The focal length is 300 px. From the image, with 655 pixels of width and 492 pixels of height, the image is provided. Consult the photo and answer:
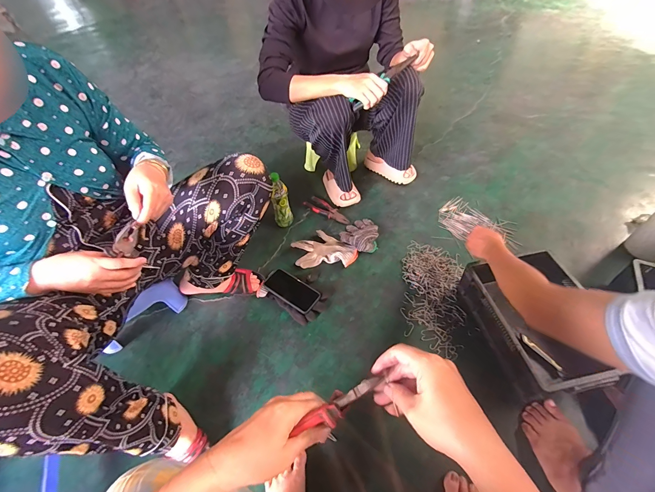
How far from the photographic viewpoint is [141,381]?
0.773 metres

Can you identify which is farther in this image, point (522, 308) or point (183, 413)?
point (183, 413)

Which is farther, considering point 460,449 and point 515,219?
point 515,219

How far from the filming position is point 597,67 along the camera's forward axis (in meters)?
1.938

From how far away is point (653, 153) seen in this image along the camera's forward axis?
1.205 metres

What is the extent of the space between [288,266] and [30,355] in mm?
662

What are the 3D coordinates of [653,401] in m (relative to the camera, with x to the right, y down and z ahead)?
(0.439, 0.209, 0.399)

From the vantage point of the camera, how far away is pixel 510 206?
1.107m

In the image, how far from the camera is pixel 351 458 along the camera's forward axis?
65.1 cm

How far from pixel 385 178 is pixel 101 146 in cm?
95.3

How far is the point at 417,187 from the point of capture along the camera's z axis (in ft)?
3.946

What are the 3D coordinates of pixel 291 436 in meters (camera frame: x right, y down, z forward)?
(-0.039, 0.201, 0.314)

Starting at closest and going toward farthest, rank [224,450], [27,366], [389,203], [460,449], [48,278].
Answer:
[460,449], [224,450], [27,366], [48,278], [389,203]

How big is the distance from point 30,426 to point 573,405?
1.009m

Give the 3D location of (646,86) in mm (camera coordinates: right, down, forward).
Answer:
(1811, -906, 1682)

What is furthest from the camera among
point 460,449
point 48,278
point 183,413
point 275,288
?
point 275,288

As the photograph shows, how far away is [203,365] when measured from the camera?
2.596 feet

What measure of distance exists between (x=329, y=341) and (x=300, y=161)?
0.902 m

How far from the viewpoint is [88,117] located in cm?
58.3

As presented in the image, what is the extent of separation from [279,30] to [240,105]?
42.70 inches

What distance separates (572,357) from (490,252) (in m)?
0.297

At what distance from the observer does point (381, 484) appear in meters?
0.614

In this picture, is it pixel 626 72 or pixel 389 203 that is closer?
pixel 389 203
